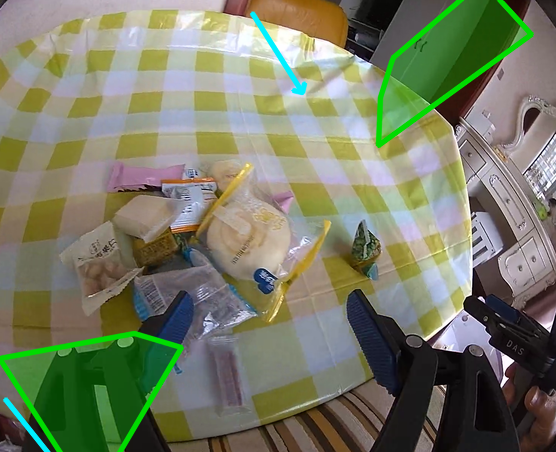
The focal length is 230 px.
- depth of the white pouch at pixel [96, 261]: 0.152 m
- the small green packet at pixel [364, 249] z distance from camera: 0.237 m
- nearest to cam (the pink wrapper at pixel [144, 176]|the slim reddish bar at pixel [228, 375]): The slim reddish bar
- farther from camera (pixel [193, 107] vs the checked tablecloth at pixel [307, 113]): The checked tablecloth at pixel [307, 113]
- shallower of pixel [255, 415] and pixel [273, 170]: Pixel [255, 415]
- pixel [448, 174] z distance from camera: 0.361 m
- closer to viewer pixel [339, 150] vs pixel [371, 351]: Pixel [371, 351]
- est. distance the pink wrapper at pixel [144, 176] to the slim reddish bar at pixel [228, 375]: 0.209 m
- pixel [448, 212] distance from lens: 0.363 m
